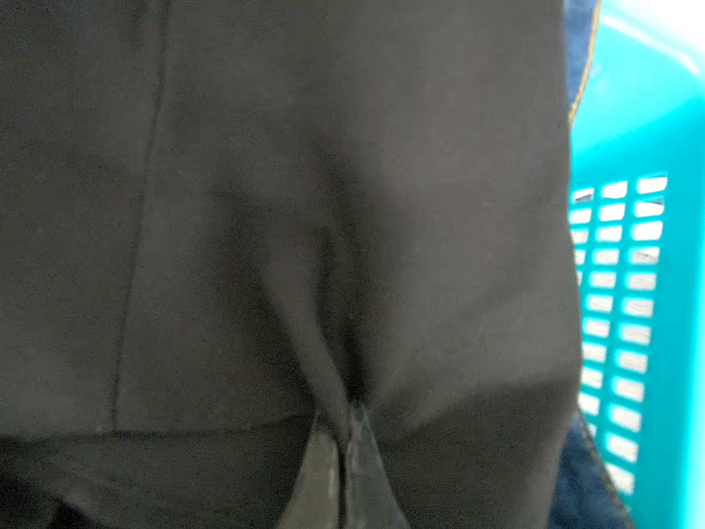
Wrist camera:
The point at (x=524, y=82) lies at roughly 8.0 cm from the camera.
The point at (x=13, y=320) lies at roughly 6.9 cm from the camera.
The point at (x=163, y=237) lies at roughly 7.6 cm from the camera.
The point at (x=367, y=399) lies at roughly 9.1 cm from the camera.
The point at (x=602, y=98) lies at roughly 14.0 cm from the camera.
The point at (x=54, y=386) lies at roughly 7.2 cm from the camera.
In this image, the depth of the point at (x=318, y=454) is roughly 7.2 cm.
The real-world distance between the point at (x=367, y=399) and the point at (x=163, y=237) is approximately 7.2 cm.
